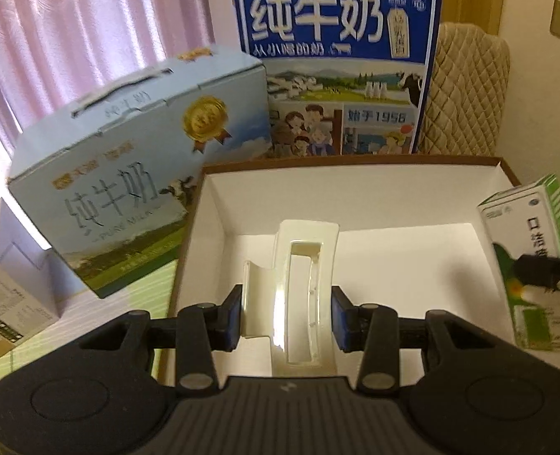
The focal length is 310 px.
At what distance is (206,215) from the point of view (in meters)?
0.313

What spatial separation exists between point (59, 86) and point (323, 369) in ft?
4.088

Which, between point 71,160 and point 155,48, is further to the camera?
point 155,48

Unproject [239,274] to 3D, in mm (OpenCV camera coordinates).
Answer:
(-47, 55, 356)

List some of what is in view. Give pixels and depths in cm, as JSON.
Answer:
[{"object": "dark blue milk case", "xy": [338, 68], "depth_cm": 31.9}, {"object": "light blue milk carton case", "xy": [138, 160], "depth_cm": 26.4}]

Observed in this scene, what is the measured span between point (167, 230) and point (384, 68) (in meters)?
0.311

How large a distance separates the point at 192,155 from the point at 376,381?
0.280 m

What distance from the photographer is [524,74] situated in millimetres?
519

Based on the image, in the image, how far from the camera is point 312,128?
1.270ft

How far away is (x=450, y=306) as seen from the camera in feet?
1.006

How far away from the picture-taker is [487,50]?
1.554 ft

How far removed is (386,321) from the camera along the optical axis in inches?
3.65

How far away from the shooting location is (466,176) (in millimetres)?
309

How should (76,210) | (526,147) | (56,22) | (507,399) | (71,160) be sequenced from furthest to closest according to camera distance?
(56,22) → (526,147) → (76,210) → (71,160) → (507,399)

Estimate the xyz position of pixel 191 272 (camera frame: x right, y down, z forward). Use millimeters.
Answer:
(-76, 39, 259)

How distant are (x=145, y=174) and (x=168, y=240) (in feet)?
0.325

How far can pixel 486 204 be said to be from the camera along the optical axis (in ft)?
0.547

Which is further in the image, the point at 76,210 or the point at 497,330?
the point at 497,330
